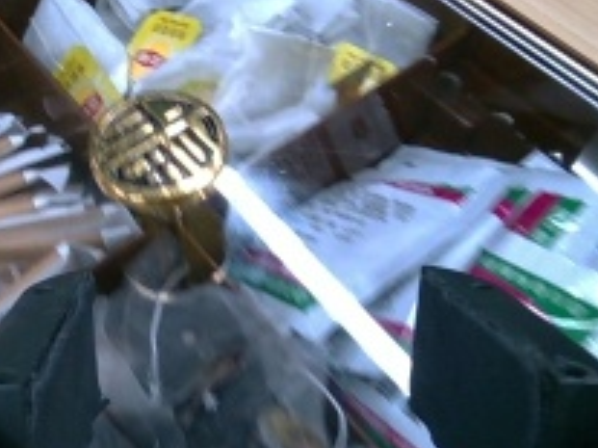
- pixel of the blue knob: Blue knob not found.
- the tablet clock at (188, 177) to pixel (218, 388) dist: Tablet clock not visible.
- the small brass knob camera distance: 14.7 cm.
